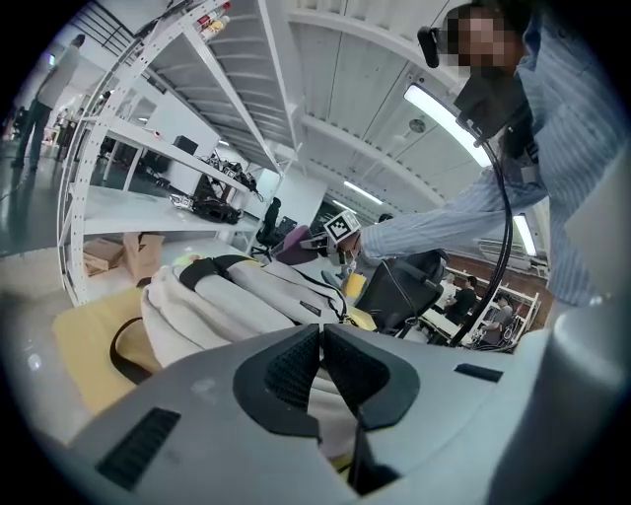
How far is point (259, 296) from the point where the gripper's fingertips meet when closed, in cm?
14.9

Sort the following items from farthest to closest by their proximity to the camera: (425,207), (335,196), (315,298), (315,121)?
(335,196)
(425,207)
(315,121)
(315,298)

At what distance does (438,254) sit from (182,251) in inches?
81.27

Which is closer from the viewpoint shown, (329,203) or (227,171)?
(227,171)

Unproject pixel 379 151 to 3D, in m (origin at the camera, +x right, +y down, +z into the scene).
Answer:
(1.147, -1.922, 2.419)

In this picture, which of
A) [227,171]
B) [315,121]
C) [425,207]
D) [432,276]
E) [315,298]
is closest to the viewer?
[315,298]

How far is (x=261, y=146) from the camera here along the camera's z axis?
1136 millimetres

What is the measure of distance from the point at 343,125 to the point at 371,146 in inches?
25.40

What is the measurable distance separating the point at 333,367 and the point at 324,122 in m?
3.38

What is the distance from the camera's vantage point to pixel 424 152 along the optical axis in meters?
1.86

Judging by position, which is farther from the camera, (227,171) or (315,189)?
(315,189)

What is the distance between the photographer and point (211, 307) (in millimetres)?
124

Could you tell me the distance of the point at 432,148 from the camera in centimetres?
167.6

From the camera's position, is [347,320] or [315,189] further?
[315,189]

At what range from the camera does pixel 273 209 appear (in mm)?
2423

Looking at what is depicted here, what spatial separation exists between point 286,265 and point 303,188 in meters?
4.95

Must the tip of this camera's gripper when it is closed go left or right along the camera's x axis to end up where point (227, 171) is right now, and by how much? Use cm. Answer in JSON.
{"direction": "left", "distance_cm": 77.2}

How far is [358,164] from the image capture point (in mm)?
3275

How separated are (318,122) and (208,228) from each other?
2.76m

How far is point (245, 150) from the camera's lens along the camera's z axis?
1.40 m

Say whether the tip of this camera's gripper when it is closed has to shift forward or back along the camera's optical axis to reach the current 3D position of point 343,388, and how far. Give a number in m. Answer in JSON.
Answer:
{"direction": "back", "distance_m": 0.032}

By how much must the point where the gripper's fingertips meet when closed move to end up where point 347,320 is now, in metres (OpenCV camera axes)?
(0.070, 0.130, 0.269)

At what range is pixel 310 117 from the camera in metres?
2.29

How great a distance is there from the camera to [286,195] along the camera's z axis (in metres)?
5.00

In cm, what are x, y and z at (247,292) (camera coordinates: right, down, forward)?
(-9.6, 5.5, 18.9)

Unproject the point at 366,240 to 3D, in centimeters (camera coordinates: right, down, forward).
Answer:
(13.3, -3.4, 40.7)

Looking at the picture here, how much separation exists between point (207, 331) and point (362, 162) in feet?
12.77
